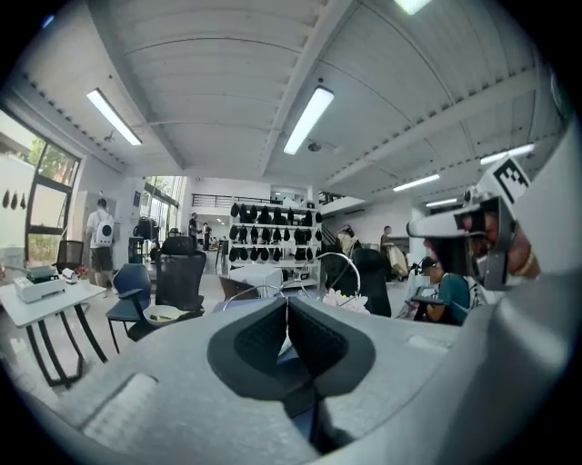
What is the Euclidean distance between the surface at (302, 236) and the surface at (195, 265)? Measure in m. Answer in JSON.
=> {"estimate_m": 2.32}
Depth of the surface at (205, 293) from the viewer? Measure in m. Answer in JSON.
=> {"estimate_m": 2.39}
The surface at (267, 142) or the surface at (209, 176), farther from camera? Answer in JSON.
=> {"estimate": "surface at (209, 176)"}
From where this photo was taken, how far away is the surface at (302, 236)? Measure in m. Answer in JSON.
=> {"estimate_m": 3.10}
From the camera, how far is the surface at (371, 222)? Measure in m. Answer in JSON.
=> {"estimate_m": 5.54}
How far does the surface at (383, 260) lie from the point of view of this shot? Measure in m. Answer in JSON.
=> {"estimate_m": 0.97}
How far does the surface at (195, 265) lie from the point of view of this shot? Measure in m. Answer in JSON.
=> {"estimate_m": 1.10}
